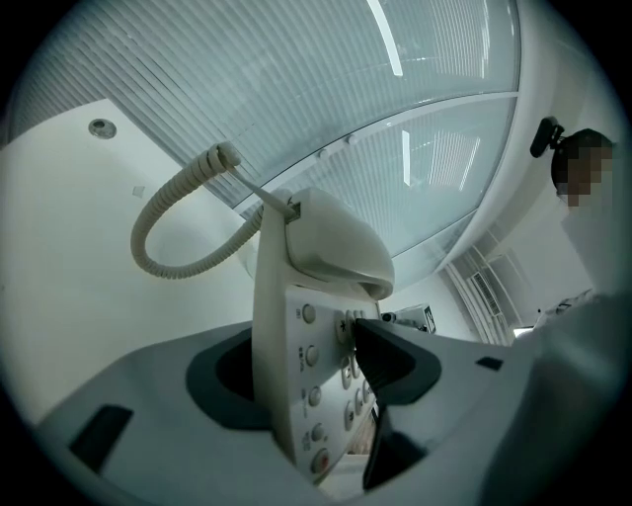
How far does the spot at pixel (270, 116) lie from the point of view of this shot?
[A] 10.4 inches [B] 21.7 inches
[A]
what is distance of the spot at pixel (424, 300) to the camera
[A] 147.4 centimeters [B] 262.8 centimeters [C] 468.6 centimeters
[B]
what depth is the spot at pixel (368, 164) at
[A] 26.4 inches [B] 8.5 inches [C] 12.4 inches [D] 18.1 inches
[D]
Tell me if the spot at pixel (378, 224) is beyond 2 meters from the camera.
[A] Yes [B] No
[B]
